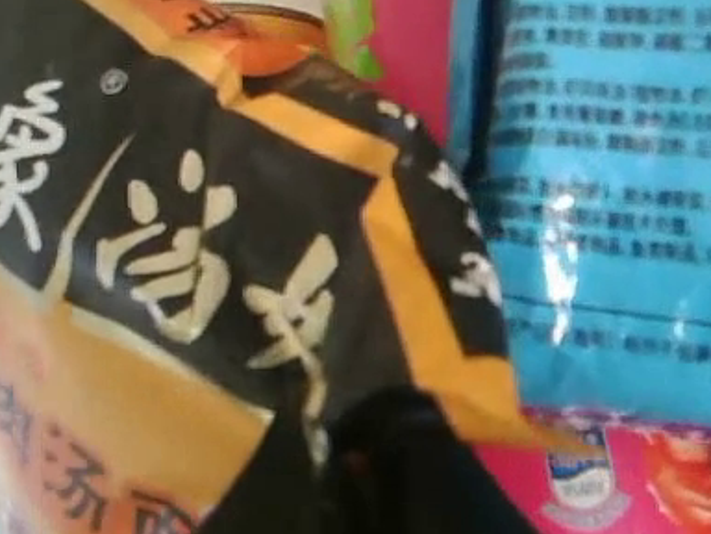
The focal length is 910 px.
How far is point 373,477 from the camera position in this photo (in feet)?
0.31

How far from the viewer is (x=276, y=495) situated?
0.09m

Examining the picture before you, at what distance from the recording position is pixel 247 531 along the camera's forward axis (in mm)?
82

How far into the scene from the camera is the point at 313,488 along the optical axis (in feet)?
0.29

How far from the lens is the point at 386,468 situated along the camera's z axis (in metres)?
0.09

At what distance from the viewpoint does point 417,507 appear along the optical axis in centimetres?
8.6

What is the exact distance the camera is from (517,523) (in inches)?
3.33
